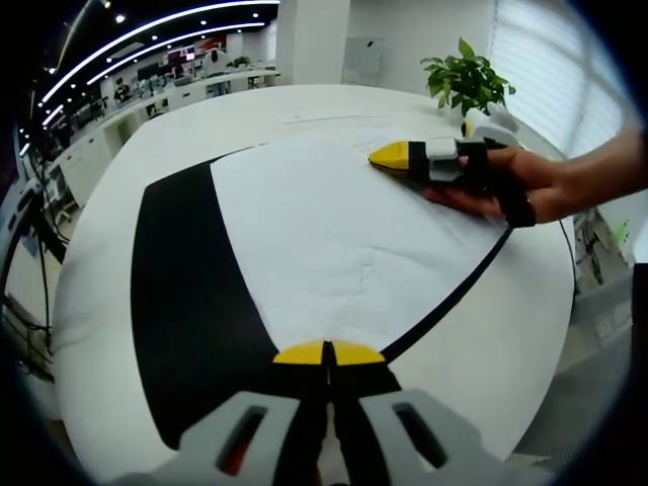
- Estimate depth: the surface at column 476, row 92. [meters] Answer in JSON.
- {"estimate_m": 0.479}
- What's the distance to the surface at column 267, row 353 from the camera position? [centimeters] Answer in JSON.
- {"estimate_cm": 11.5}
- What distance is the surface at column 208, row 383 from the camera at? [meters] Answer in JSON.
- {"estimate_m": 0.096}
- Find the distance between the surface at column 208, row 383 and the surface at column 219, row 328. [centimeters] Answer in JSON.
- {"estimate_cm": 4.0}
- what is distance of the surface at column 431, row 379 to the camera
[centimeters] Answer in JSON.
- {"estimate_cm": 10.8}
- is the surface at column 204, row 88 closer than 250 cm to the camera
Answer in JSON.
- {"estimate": true}
